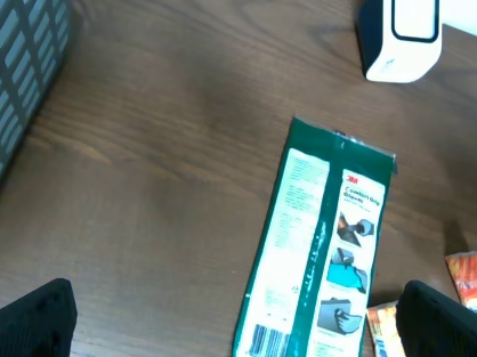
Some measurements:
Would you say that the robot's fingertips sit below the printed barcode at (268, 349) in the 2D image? no
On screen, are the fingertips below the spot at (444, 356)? no
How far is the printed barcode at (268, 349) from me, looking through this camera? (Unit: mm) 362 millimeters
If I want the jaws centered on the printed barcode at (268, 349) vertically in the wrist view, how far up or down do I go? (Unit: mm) down 245 millimeters
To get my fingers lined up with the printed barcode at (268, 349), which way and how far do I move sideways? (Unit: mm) right 33 millimeters
